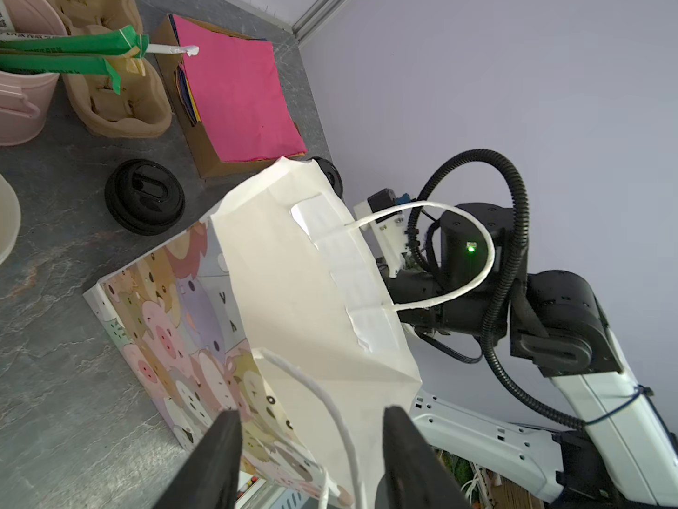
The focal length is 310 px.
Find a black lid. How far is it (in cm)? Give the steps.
Position in the image: (144, 192)
Endpoints: (118, 222), (169, 171)
Apparent size = sqrt((169 - 118)**2 + (222 - 171)**2) = 72 px
Actual size ~ 8.6 cm
Depth = focal length * actual size / apparent size = 310 * 8.6 / 72 = 37.0 cm
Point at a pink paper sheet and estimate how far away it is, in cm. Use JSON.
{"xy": [231, 73], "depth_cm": 50.9}
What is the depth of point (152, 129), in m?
0.38
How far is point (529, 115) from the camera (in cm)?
55.4
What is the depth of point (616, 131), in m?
0.49
